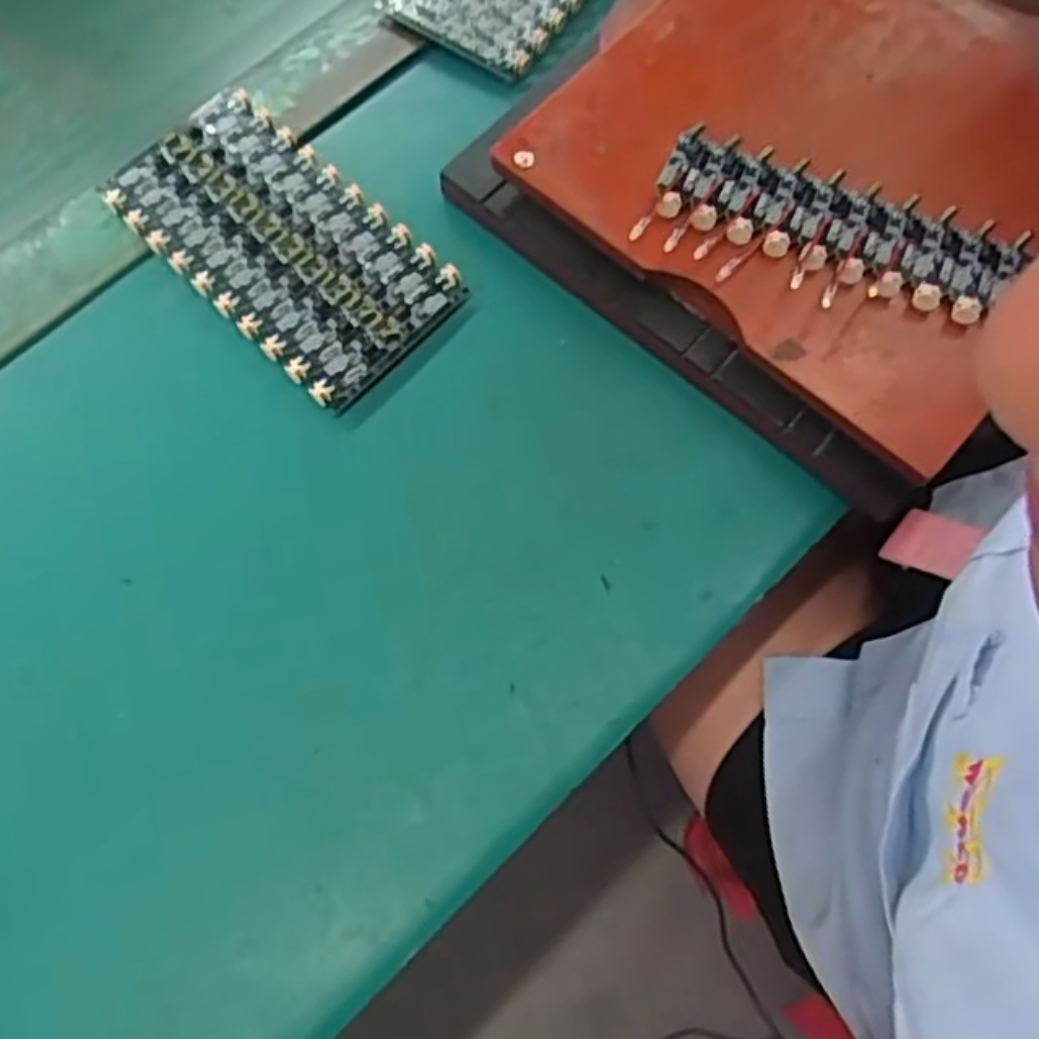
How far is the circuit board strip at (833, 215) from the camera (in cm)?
39.1
